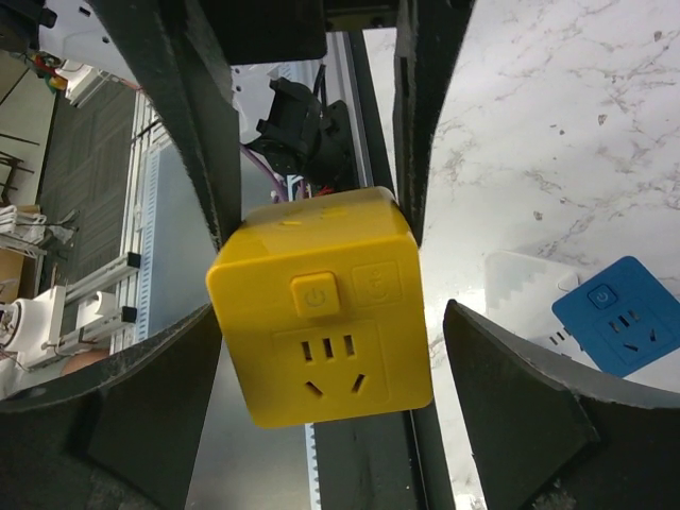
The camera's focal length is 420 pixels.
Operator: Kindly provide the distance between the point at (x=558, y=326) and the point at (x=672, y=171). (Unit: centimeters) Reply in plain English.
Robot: Straight-line distance, the point at (x=558, y=326) to the point at (x=672, y=171): 16.2 centimeters.
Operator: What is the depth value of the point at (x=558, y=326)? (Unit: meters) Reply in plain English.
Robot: The point at (x=558, y=326) has a depth from the camera of 0.327 meters.
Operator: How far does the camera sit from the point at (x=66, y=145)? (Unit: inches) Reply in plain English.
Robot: From where the picture was taken, the point at (x=66, y=145) is about 152.5 inches away.
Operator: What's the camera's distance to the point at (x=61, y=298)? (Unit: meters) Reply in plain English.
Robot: The camera is separated from the point at (x=61, y=298) by 0.907 meters.
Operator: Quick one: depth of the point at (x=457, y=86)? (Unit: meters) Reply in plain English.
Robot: The point at (x=457, y=86) sits 0.484 meters from the camera.
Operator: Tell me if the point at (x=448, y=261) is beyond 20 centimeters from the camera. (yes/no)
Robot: yes
